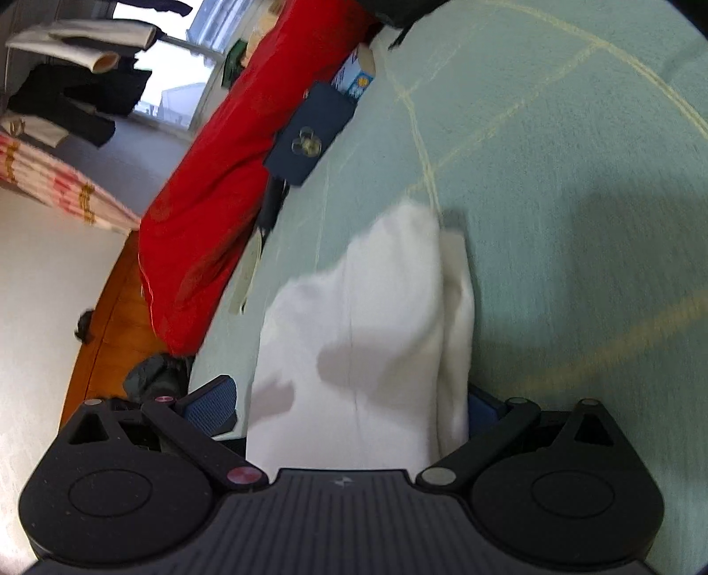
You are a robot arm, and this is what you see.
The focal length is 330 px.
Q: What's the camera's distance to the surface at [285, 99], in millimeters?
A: About 553 millimeters.
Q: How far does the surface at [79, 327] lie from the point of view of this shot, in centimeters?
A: Somewhere near 122.6 centimeters.
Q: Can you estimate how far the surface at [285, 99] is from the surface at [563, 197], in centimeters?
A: Approximately 60.9 centimeters.
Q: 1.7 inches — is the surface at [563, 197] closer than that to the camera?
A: No.
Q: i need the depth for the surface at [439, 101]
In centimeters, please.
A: Close to 20.9 centimeters.
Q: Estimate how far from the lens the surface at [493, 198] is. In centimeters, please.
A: It's roughly 14.0 centimeters from the lens.
